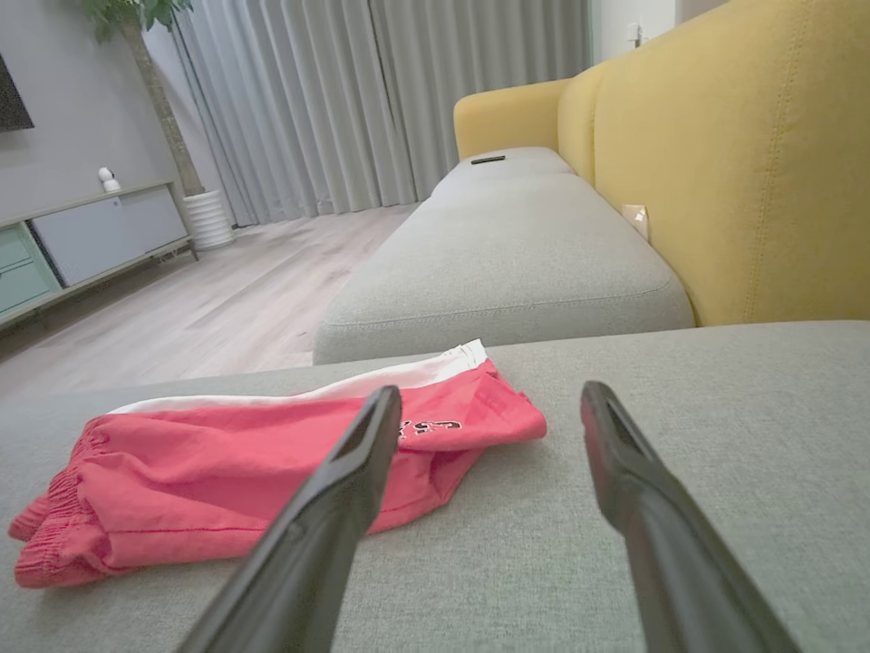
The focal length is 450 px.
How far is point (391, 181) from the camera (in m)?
3.580
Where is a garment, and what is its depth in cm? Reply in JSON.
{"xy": [172, 488], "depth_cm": 24.7}
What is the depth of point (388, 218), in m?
3.203
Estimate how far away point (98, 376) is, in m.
1.452
